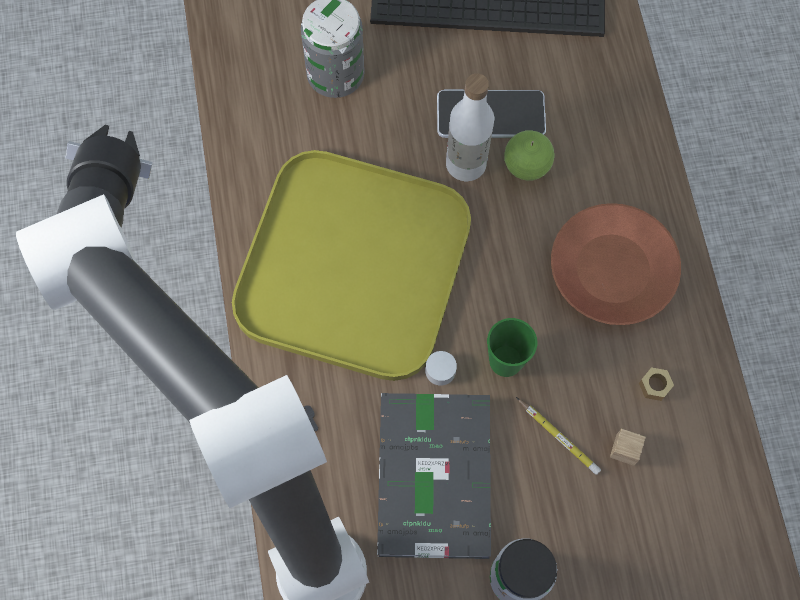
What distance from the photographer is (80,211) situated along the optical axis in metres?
1.190

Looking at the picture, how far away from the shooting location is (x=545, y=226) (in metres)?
1.695

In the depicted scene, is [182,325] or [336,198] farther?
[336,198]

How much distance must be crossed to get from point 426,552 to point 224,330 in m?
1.182

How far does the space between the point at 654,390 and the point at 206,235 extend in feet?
4.437

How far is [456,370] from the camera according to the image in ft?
5.323

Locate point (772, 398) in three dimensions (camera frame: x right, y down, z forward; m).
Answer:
(0.808, 0.214, 2.546)

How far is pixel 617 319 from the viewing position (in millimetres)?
1627

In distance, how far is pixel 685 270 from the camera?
1674mm

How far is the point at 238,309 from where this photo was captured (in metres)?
1.646

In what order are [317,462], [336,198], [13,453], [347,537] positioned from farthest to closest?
[13,453]
[336,198]
[347,537]
[317,462]

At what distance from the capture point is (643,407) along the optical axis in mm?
1607

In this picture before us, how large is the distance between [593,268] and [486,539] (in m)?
0.418

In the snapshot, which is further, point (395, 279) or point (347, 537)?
point (395, 279)

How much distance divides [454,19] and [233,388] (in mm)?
918

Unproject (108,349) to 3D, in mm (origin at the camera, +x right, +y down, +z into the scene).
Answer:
(-639, 108, 2572)

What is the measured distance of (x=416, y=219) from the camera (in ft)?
5.556

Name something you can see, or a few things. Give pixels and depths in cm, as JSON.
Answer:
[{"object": "cup", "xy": [510, 346], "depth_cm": 162.9}, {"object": "tray", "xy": [352, 265], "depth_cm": 166.9}]
